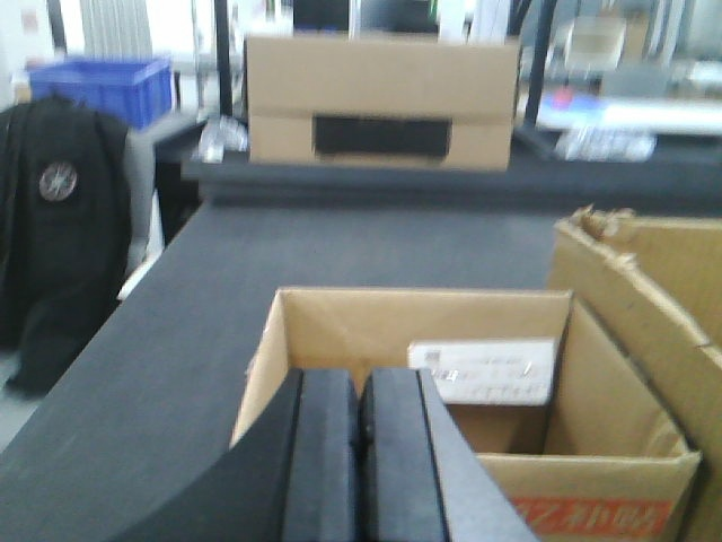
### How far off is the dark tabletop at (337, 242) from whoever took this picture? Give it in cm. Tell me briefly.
About 83.8 cm.

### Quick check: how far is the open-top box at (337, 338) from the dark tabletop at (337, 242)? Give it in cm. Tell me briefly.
approx 47.5 cm

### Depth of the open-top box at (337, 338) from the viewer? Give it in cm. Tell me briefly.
Roughly 36.8 cm.

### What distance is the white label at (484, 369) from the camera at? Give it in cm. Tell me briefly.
34.7 cm or so.

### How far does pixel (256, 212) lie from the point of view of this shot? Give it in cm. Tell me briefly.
Looks like 94.4 cm.

